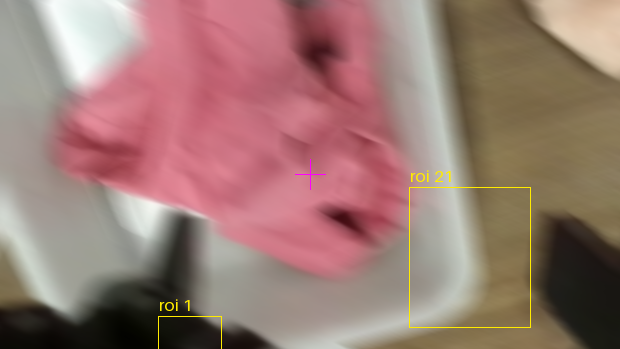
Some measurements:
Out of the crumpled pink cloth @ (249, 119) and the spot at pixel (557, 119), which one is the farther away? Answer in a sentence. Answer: Of the crumpled pink cloth @ (249, 119) and the spot at pixel (557, 119), the one sitting further away is the spot at pixel (557, 119).
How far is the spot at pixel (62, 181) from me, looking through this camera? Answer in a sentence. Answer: The photo places the spot at pixel (62, 181) at a depth of 17.0 inches.
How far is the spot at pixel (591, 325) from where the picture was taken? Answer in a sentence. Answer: The camera sees the spot at pixel (591, 325) at a depth of 5.7 inches.
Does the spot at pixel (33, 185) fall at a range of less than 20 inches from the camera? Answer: Yes
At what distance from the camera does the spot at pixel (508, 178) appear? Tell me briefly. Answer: The spot at pixel (508, 178) sits 19.9 inches from the camera.
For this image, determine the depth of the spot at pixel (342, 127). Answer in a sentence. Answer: The estimated depth of the spot at pixel (342, 127) from the camera is 16.1 inches.
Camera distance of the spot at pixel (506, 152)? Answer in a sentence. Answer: From the look of it, the spot at pixel (506, 152) is 19.5 inches from the camera.
